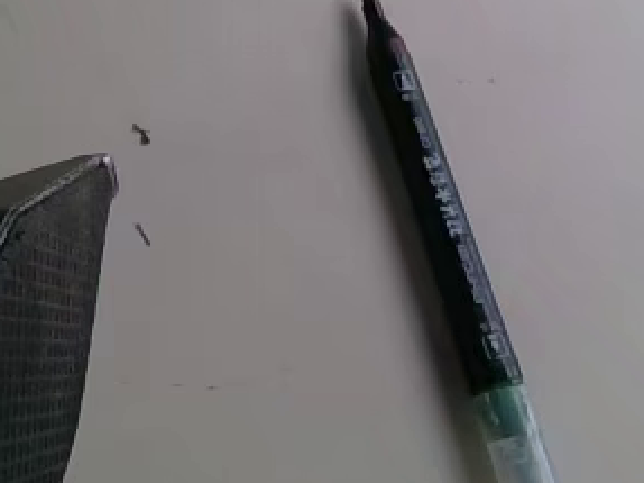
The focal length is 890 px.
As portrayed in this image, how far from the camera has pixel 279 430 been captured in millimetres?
185

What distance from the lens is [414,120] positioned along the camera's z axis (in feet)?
0.695

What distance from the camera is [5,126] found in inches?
7.55

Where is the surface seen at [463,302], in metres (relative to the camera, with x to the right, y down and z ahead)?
(0.031, 0.013, 0.199)

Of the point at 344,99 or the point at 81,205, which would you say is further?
the point at 344,99

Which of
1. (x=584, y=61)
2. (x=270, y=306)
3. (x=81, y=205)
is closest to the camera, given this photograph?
(x=81, y=205)

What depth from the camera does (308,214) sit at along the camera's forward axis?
20.5cm

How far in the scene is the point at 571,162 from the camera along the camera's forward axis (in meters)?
0.231

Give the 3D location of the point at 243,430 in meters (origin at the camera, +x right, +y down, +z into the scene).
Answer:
(-0.016, 0.038, 0.183)

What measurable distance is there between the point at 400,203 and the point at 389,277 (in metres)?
0.019

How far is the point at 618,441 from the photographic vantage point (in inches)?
8.07

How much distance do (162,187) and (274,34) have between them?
0.172ft

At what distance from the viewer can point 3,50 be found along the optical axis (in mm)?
198

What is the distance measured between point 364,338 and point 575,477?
0.177 feet

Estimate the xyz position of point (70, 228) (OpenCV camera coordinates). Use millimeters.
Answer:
(-26, -1, 90)

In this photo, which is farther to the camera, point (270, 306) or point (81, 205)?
point (270, 306)

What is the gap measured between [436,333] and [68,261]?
0.126m

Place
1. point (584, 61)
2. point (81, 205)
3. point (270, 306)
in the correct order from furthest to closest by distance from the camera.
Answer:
point (584, 61) → point (270, 306) → point (81, 205)

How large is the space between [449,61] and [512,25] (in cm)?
2.6

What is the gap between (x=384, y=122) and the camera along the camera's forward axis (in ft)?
0.722

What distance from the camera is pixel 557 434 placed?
7.95 inches

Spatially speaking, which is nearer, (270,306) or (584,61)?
(270,306)

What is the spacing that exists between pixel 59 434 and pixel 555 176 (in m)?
0.170
